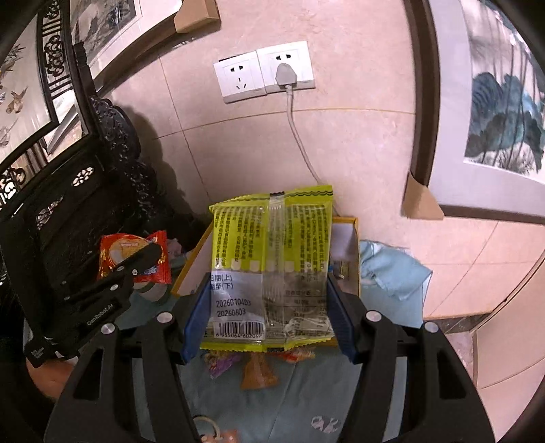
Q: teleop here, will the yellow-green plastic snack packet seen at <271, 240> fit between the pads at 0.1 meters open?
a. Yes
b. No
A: a
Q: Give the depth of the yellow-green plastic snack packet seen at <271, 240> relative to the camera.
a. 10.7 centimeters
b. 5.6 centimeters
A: a
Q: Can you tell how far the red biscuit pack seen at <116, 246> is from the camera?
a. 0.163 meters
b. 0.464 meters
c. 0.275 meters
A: a
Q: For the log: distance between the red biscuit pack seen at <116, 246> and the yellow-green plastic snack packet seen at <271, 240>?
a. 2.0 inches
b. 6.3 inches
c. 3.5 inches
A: b
